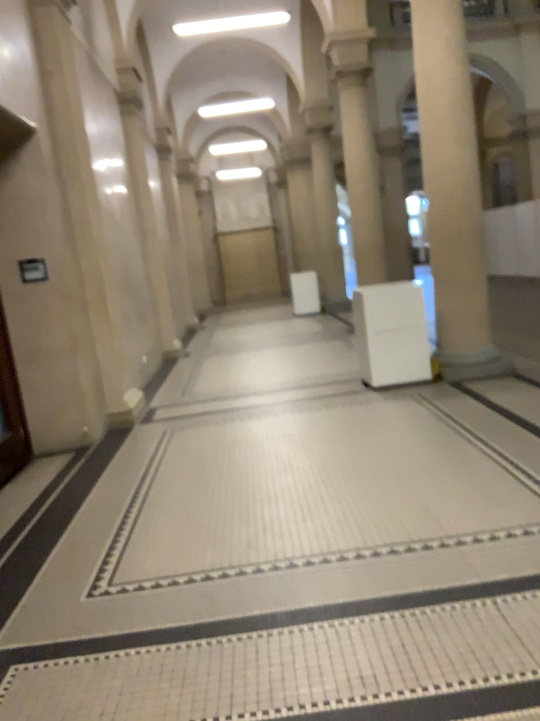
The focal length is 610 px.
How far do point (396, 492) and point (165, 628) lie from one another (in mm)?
1565

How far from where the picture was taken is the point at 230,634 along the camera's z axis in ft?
7.82

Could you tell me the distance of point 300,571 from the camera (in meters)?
2.78

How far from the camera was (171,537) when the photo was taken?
3.32m

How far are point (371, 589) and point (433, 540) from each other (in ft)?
1.59

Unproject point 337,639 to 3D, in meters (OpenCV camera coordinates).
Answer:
(0.25, 1.04, 2.26)

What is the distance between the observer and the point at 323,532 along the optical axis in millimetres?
3133

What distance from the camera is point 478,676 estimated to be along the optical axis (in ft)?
6.52

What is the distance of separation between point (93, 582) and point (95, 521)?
0.78 meters

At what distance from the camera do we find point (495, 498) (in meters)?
3.24

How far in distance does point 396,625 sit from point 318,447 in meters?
2.22

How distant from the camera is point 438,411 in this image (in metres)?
5.00

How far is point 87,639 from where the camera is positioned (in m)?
2.47

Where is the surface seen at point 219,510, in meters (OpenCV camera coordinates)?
(-0.31, 0.90, 3.62)

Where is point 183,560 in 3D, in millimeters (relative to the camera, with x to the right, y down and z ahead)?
(-440, 1007, 3043)

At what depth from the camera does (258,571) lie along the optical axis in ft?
9.28
